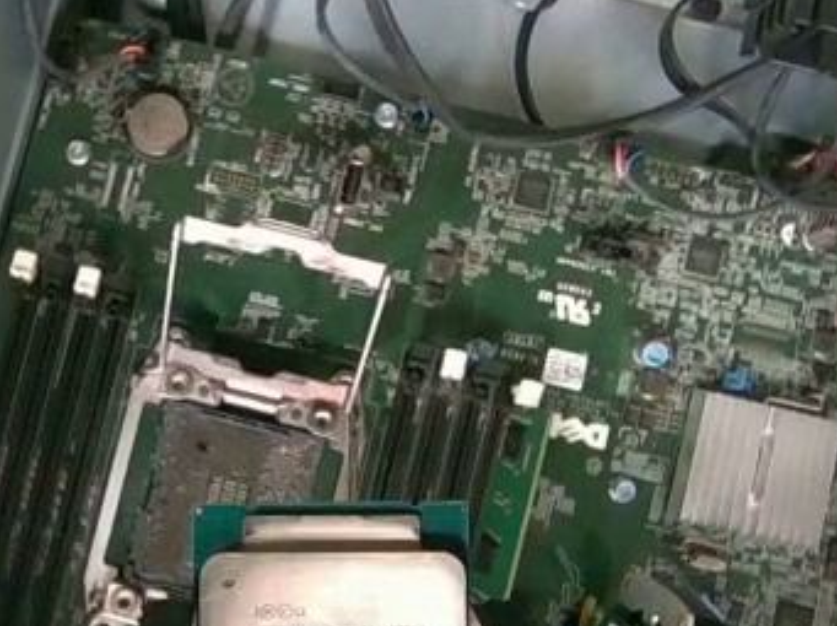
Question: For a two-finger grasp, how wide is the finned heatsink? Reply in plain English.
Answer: 0.046 m, roughly.

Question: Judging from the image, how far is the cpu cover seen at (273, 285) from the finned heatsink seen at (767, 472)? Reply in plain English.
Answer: Around 0.163 m.

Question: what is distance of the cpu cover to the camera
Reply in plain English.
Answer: 0.314 m.

